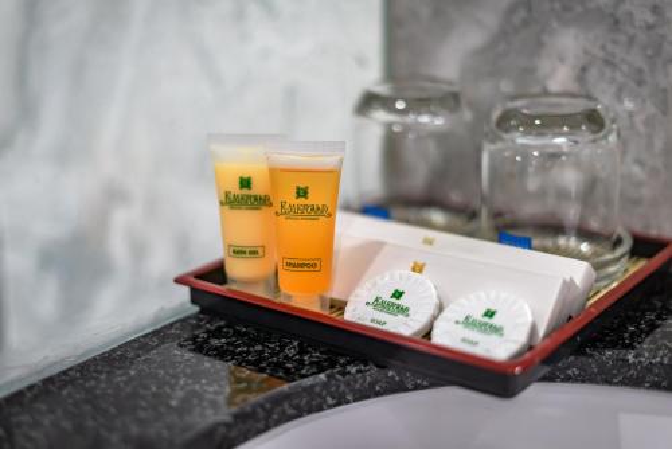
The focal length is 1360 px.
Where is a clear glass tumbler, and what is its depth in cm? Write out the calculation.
Pixel: (555, 180)
Edges: (518, 97), (602, 284)
Apparent size = sqrt((602 - 518)^2 + (284 - 97)^2) = 205 px
True size ≈ 11.4 cm
Distance = focal length * true size / apparent size = 1360 * 11.4 / 205 = 75.6 cm
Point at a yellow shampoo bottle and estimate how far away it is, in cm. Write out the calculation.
Pixel: (305, 217)
Edges: (305, 143), (305, 307)
Apparent size = 307 - 143 = 164 px
True size ≈ 7.8 cm
Distance = focal length * true size / apparent size = 1360 * 7.8 / 164 = 64.7 cm
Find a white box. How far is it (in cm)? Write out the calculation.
Pixel: (477, 252)
Edges: (340, 214), (593, 284)
Apparent size = sqrt((593 - 340)^2 + (284 - 214)^2) = 263 px
True size ≈ 13.0 cm
Distance = focal length * true size / apparent size = 1360 * 13.0 / 263 = 67.2 cm
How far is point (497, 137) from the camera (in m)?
0.742
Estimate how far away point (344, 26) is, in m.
0.807
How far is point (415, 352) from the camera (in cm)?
61.7
